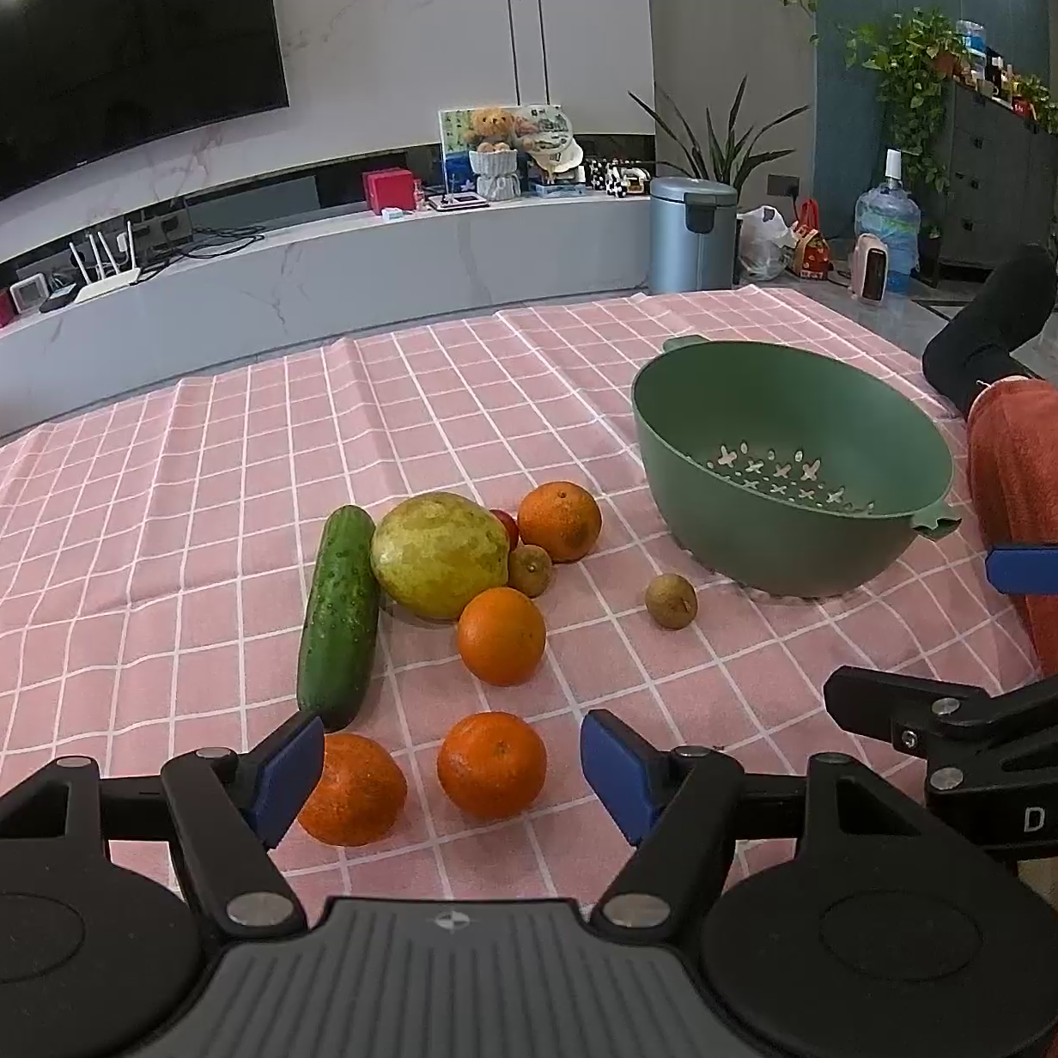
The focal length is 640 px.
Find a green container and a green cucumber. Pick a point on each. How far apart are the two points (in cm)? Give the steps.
Green container: at (793, 471), depth ≈ 39.5 cm
Green cucumber: at (344, 592), depth ≈ 30.4 cm
Difference across the image ≈ 29.9 cm
Depth difference = 39.5 - 30.4 = 9.1 cm
Distance = √(difference across the image² + depth difference²) = √(29.9² + 9.1²) = 31.3 cm
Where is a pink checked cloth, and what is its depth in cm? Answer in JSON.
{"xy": [96, 588], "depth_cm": 37.9}
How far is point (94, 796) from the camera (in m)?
0.080
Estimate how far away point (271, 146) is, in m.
1.505
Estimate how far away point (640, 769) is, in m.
0.105
